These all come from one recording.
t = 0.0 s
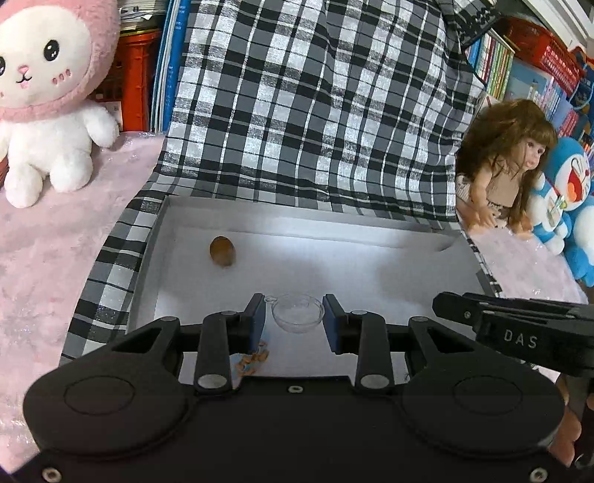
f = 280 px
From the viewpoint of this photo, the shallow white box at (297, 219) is 23 centimeters away.
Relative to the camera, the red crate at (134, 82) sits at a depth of 25 centimeters.
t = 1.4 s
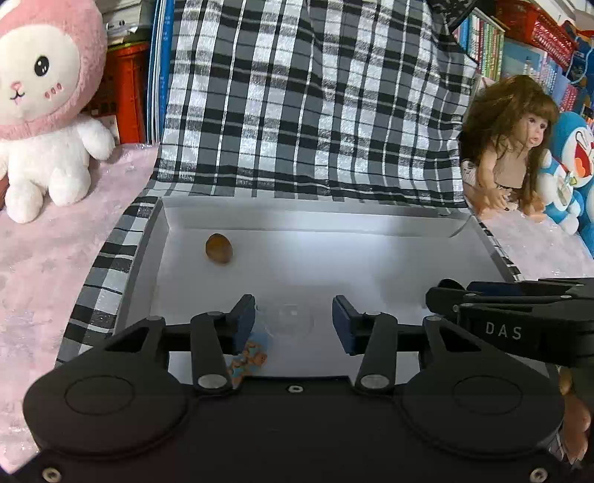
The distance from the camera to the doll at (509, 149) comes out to 32 centimeters.
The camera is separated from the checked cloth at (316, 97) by 28 centimeters.
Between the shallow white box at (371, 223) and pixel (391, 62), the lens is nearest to the shallow white box at (371, 223).
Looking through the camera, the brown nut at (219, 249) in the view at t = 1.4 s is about 19 centimeters away.
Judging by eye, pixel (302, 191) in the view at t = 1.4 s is 29 centimeters from the camera.
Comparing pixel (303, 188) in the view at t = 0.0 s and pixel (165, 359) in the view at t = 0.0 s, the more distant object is pixel (303, 188) in the view at t = 0.0 s.
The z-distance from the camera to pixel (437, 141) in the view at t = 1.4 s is 33 centimeters.
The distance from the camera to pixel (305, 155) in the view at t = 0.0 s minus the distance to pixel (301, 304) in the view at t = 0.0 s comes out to 11 centimeters.
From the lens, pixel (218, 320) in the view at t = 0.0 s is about 9 centimeters away.
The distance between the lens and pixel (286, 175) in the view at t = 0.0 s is 31 centimeters.
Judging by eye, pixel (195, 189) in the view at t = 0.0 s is 26 centimeters from the camera.
